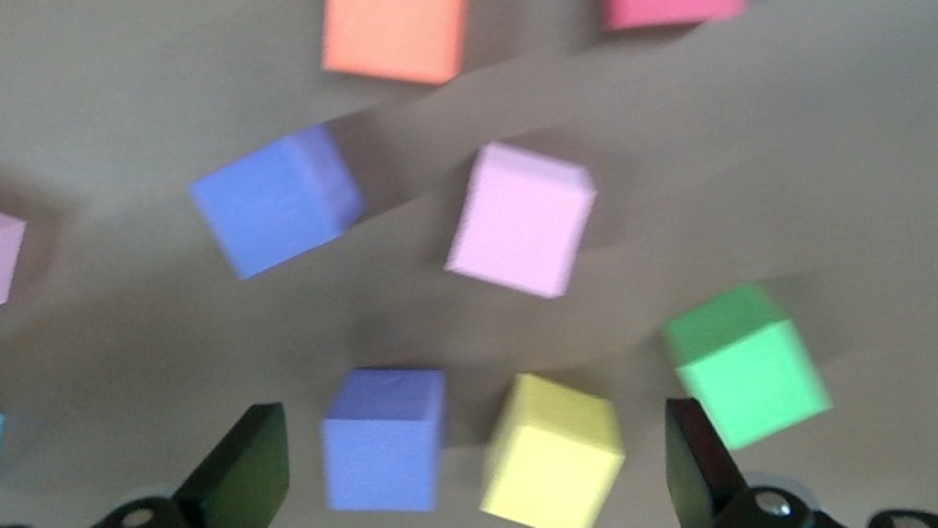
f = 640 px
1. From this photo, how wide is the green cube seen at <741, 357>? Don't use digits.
Seven centimetres.
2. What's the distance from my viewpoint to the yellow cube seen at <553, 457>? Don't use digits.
Thirty-seven centimetres.
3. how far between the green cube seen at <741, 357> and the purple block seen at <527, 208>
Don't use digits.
Fifteen centimetres.
